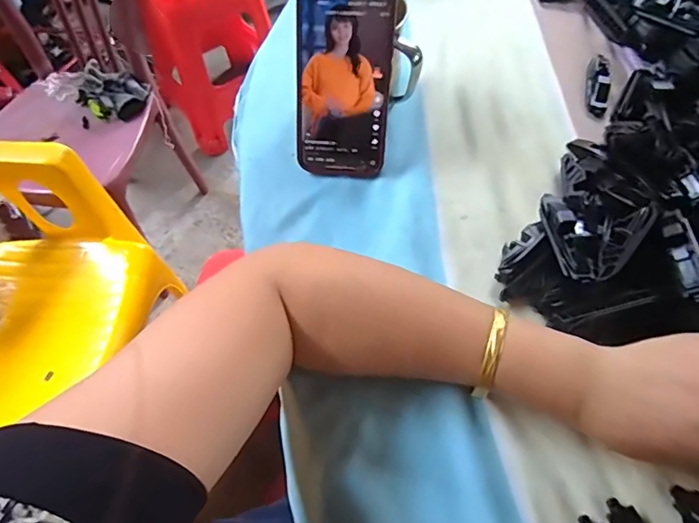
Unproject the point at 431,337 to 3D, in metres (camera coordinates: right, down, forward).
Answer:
(0.049, 0.045, 0.280)

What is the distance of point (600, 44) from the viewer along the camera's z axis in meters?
0.498

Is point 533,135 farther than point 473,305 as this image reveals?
Yes

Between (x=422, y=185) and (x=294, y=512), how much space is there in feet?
0.905

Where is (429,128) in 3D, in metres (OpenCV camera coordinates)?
(0.075, -0.126, 0.434)

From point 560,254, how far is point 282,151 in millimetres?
252

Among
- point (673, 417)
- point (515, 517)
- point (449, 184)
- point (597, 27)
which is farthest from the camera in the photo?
point (597, 27)

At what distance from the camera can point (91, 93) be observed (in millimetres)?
1023

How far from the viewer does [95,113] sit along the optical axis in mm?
1069

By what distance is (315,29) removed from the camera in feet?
1.184

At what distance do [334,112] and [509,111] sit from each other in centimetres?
18.0

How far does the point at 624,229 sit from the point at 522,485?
18.5 cm

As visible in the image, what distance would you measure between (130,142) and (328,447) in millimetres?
948

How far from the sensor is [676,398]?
0.244m

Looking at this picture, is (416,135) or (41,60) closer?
(416,135)

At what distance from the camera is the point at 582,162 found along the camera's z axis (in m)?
0.398

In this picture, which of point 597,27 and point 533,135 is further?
point 597,27

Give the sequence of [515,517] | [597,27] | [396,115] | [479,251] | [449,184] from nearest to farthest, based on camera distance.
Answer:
[515,517] < [479,251] < [449,184] < [396,115] < [597,27]

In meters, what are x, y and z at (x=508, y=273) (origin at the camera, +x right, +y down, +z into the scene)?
(0.116, 0.008, 0.340)

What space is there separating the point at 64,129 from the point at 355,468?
111.7 cm

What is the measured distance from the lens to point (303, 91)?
382 millimetres

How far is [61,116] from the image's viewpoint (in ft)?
3.607

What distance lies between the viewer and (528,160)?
41.5 centimetres
